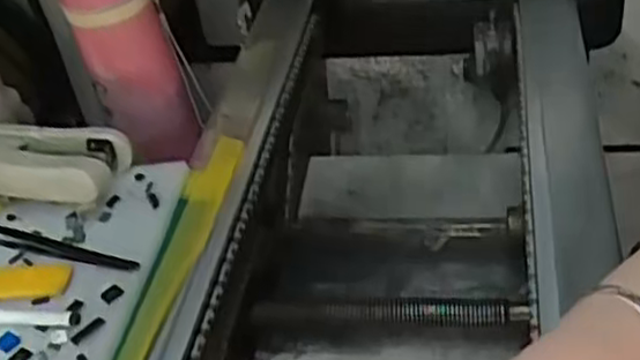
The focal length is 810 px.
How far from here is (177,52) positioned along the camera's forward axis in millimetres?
659

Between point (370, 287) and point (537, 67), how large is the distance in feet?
0.802

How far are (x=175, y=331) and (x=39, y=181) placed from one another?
0.444 ft

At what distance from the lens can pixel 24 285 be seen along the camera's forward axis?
47.2 cm

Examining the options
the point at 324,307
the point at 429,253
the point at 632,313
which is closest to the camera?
the point at 632,313

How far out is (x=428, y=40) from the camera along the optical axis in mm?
1160

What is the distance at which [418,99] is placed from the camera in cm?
77.0

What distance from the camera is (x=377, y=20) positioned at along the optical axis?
110.3 cm

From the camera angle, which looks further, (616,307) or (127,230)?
(127,230)

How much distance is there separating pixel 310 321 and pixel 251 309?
0.136ft

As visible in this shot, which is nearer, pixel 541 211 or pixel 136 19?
pixel 541 211

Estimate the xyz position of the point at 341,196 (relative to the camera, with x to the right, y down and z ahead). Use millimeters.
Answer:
(18, 14, 687)

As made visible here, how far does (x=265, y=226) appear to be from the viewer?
0.576 metres

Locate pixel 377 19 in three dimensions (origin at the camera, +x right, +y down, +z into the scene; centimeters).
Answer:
(7.8, -22.1, 110.2)

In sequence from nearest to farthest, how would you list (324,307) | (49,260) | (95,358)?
(95,358), (49,260), (324,307)

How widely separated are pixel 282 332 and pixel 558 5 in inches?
13.85

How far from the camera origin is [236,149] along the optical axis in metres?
0.570

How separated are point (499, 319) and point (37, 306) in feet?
0.918

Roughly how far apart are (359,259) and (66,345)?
239 mm

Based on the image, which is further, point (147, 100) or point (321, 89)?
point (321, 89)

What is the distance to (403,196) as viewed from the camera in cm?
71.1

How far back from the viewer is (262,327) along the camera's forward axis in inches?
22.23

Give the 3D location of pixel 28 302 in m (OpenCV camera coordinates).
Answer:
(-0.161, 0.068, 0.465)
